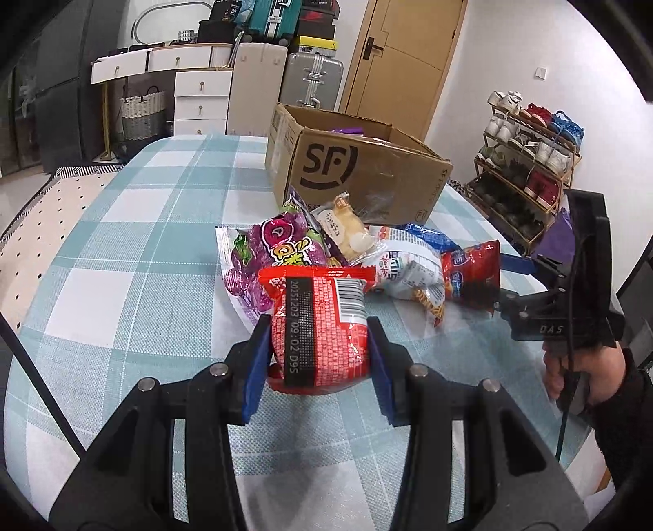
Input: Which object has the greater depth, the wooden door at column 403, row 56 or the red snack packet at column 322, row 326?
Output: the wooden door
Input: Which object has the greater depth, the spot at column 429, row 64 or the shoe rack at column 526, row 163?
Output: the spot at column 429, row 64
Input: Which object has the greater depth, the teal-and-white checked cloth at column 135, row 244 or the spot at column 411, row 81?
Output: the spot at column 411, row 81
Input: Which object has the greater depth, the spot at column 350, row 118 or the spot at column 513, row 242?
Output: the spot at column 513, row 242
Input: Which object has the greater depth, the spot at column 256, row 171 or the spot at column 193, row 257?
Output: the spot at column 256, row 171
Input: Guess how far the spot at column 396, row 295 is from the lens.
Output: roughly 24.2 centimetres
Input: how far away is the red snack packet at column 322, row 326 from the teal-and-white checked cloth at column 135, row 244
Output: roughly 24.5 centimetres
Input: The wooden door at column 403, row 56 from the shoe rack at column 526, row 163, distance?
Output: roughly 170.1 centimetres
